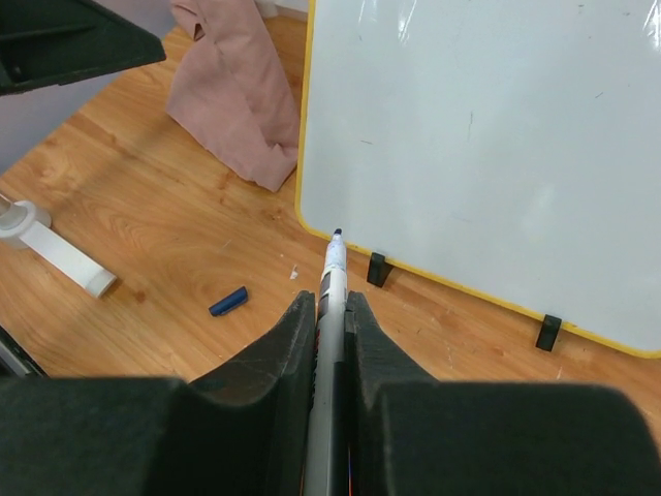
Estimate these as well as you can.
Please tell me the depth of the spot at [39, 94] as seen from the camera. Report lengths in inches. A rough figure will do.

27 inches.

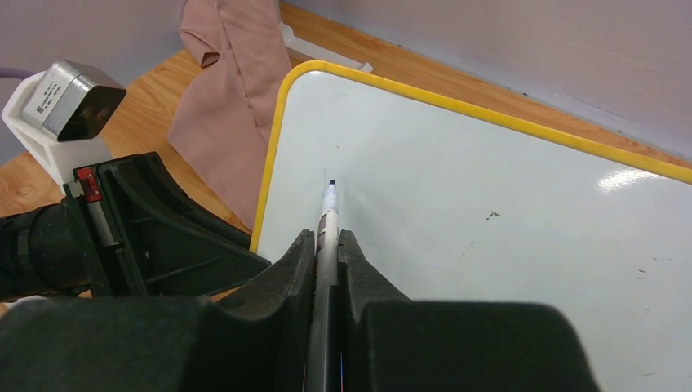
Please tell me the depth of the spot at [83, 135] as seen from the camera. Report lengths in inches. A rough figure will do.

9 inches.

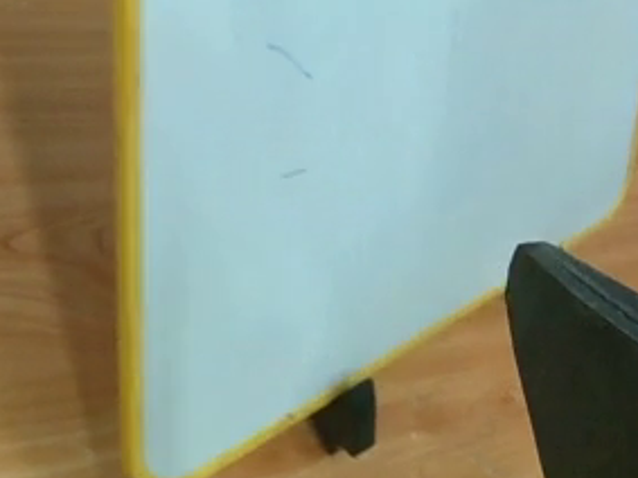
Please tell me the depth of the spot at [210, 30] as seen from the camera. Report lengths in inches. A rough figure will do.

11 inches.

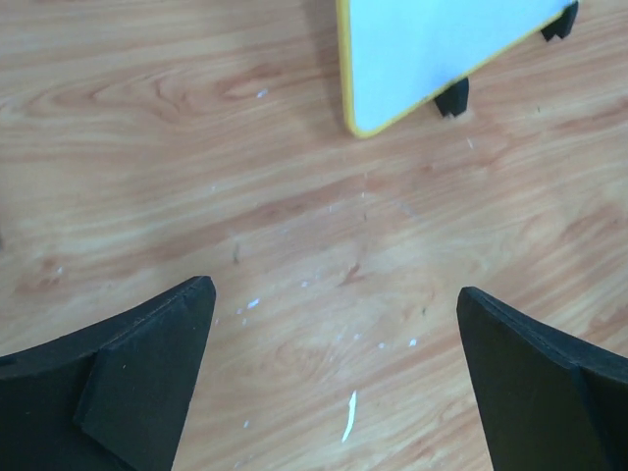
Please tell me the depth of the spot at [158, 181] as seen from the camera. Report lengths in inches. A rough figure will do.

11 inches.

